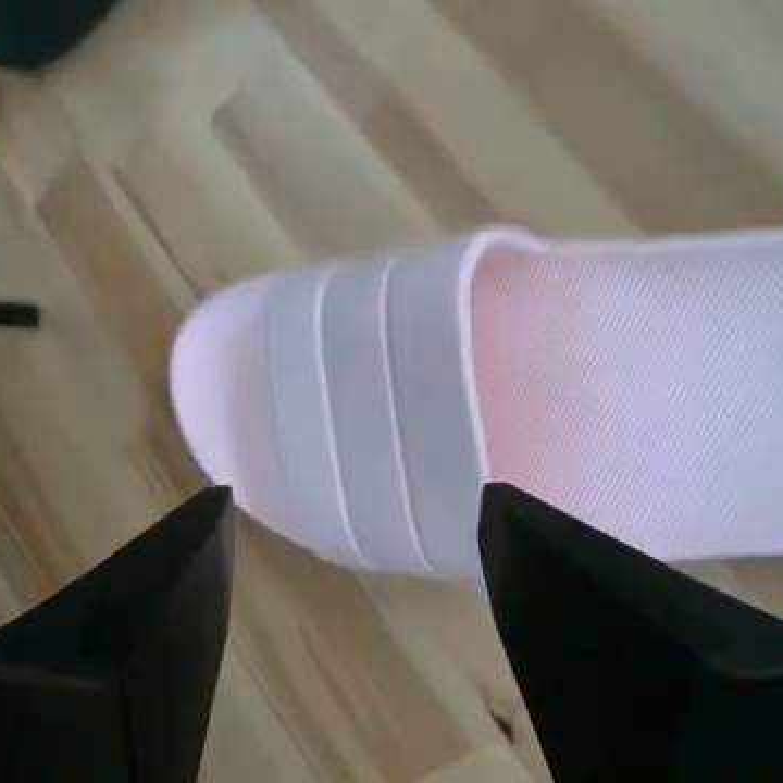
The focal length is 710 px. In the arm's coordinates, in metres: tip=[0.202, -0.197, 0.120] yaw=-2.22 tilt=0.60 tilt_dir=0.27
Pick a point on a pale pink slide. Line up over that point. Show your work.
Pale pink slide: pixel (612, 392)
Where the gripper would land: (537, 449)
Offset right in the image ≈ 0.022 m
Offset up in the image ≈ 0.019 m
Image right, in the arm's axes = (cos(yaw), sin(yaw)) = (cos(-2.22), sin(-2.22)) = (-0.605, -0.797)
Image up, in the arm's axes = (-sin(yaw), cos(yaw)) = (0.797, -0.605)
Move = offset right * image right + offset up * image up = 0.022 * (-0.605, -0.797) + 0.019 * (0.797, -0.605) = (0.002, -0.029) m
Target = tip + move = (0.202, -0.197) + (0.002, -0.029) = (0.204, -0.226) m
Distance to move = sqrt(0.002^2 + (-0.029)^2) = 0.029 m
Lined up already (within 0.02 m)? 0.029 >= 0.02, so no
